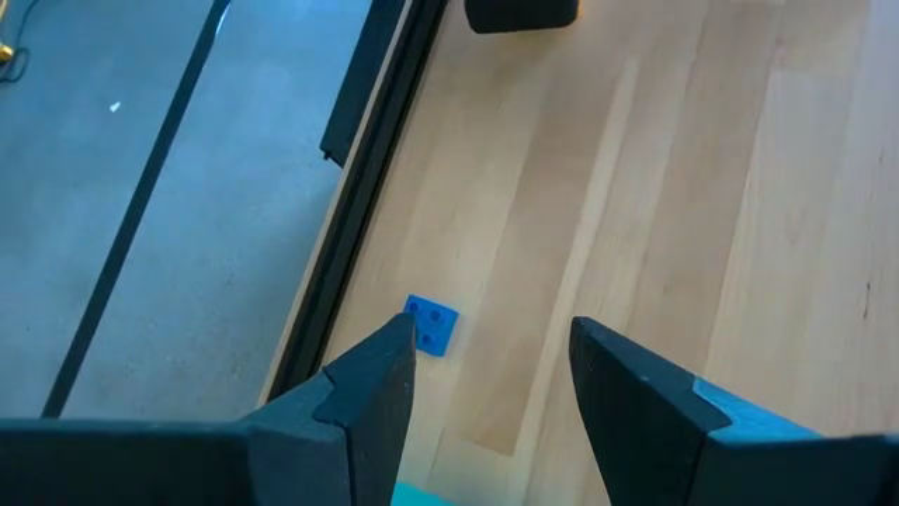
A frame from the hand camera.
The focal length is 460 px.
Measure the gap from the fingertips to the small blue block near x=436, y=316. [cm] Reply in plain English.
That's about 19.1 centimeters.
